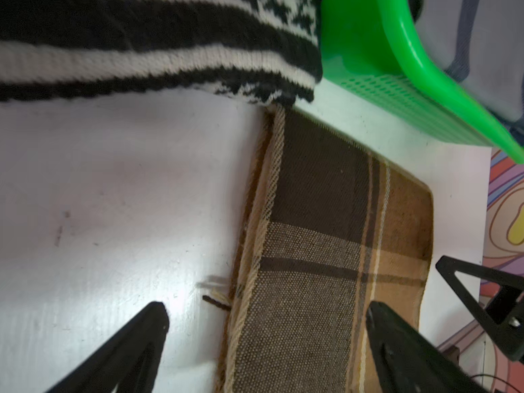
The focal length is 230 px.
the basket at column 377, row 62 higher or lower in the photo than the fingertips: higher
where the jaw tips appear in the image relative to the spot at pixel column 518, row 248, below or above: below
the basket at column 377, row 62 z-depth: 15.6cm
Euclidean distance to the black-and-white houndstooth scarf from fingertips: 12.4cm
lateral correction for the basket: 7.8cm to the right
